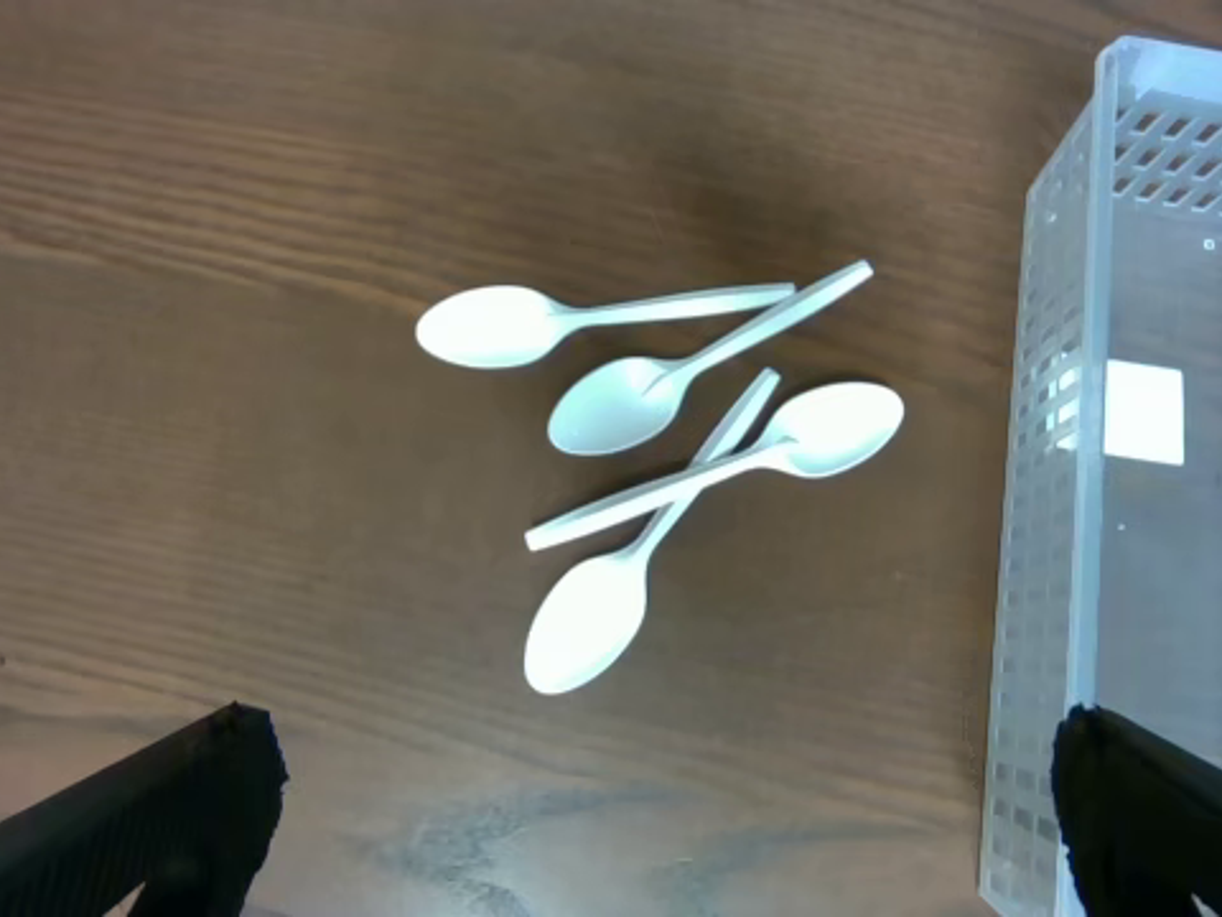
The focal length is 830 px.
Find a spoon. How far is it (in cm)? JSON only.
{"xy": [619, 403], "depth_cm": 35.3}
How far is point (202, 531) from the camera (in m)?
0.34
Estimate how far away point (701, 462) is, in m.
0.36
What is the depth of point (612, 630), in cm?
33.5
